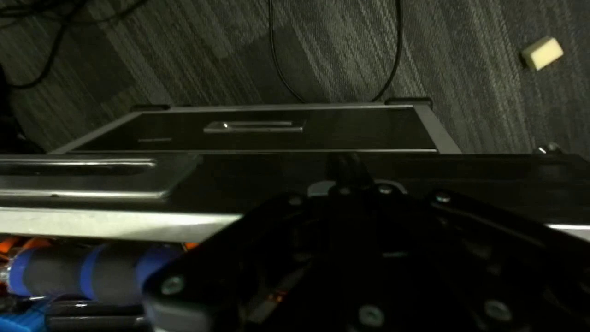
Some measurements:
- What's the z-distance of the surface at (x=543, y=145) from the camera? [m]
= 0.971
